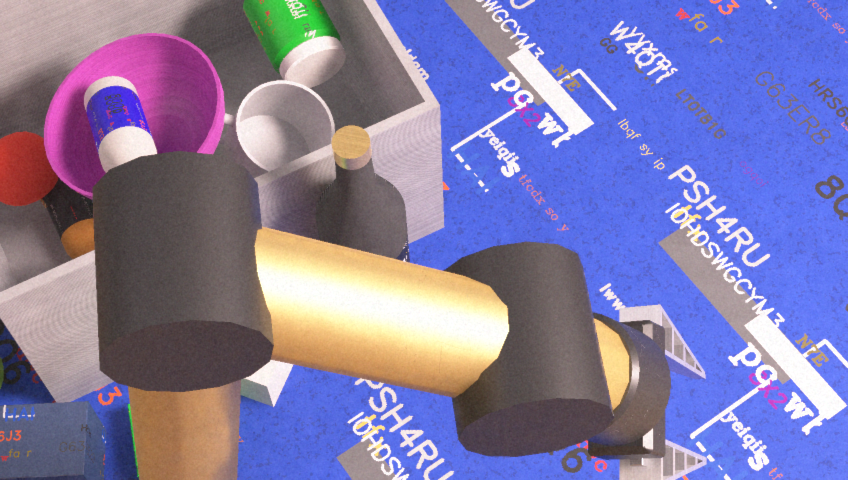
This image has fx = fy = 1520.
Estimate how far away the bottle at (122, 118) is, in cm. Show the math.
True size ≈ 4.7 cm
Edges: (91, 129), (143, 112)
Size in pixels = √((143 - 91)² + (129 - 112)²) = 55 px
Distance = focal length × true size / size in pixels = 1520 × 4.7 / 55 = 129.9 cm
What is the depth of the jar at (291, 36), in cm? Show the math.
True size ≈ 6.7 cm
Edges: (265, 51), (329, 17)
Size in pixels = √((329 - 265)² + (51 - 17)²) = 72 px
Distance = focal length × true size / size in pixels = 1520 × 6.7 / 72 = 141.4 cm
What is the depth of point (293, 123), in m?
1.468
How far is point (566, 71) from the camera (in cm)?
155.6
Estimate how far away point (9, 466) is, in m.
1.297
